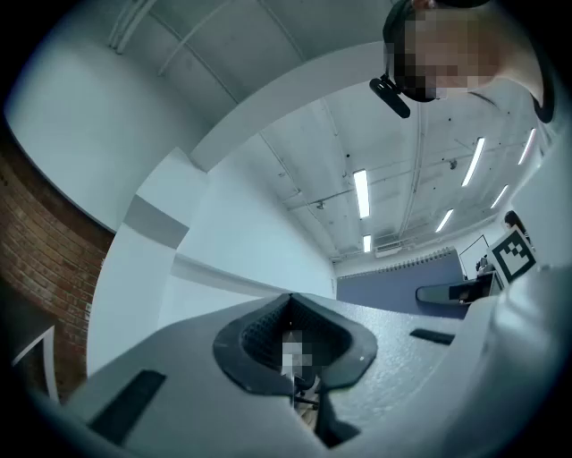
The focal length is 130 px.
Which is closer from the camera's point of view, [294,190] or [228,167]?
[228,167]

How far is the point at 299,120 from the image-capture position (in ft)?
5.310

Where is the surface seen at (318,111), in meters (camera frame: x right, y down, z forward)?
(0.416, -1.553, 1.438)

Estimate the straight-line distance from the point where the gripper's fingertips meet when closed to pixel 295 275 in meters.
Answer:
2.402

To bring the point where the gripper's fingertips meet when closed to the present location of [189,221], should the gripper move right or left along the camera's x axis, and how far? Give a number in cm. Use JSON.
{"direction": "left", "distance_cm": 67.5}

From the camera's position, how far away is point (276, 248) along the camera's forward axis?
81.47 inches

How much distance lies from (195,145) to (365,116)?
2431mm

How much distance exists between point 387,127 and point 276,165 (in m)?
2.017

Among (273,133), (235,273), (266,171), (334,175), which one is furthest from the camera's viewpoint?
(334,175)

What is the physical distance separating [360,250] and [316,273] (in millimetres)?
2636

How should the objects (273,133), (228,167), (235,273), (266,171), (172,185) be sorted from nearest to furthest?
(172,185) → (235,273) → (228,167) → (273,133) → (266,171)

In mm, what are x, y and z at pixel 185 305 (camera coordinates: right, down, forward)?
(-824, 626, 855)

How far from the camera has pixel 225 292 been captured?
124.6cm

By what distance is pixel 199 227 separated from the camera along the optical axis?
1041 mm

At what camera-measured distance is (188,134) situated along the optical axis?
1.102 m

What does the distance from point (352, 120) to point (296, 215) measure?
2.157 m

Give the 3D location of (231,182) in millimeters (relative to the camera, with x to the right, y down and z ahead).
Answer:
(-685, -555, 1535)

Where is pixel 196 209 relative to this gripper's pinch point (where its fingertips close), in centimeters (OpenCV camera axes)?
(-67.4, -19.0, 76.7)

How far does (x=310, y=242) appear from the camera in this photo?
12.188 ft

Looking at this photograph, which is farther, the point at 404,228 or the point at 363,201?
the point at 404,228

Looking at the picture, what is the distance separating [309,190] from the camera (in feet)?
8.917

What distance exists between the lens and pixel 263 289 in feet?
5.791

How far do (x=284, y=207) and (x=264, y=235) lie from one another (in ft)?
3.441

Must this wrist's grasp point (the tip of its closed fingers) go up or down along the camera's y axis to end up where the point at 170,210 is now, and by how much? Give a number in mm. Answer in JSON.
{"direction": "up", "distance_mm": 166}

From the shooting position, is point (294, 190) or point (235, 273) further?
point (294, 190)

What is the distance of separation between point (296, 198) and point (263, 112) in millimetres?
1981

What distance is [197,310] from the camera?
0.929m
